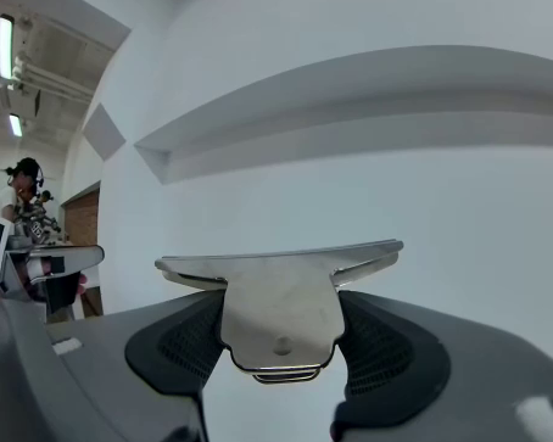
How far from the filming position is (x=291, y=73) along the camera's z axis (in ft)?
0.983

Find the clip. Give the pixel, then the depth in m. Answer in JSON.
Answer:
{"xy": [281, 305], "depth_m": 0.080}

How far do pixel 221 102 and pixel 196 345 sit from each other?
19.31 inches

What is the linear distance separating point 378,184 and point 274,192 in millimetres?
259

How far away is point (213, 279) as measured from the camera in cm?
9.3

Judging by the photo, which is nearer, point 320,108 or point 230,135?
point 320,108

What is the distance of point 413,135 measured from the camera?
0.325 m

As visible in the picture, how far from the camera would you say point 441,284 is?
1.012 ft

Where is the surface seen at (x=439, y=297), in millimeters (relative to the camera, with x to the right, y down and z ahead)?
(352, 176, 310)

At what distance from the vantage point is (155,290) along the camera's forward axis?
0.722 metres

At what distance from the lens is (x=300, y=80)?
1.054 ft

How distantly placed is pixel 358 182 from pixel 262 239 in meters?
0.290

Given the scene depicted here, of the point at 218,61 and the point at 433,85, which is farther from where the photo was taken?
the point at 218,61

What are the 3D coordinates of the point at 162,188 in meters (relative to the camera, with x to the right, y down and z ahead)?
(-0.510, -0.139, 0.743)

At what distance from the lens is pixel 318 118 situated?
1.387 feet

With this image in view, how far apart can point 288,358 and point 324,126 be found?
1.548 ft

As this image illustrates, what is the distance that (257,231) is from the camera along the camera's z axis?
0.515 metres

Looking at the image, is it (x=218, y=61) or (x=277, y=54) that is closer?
(x=277, y=54)
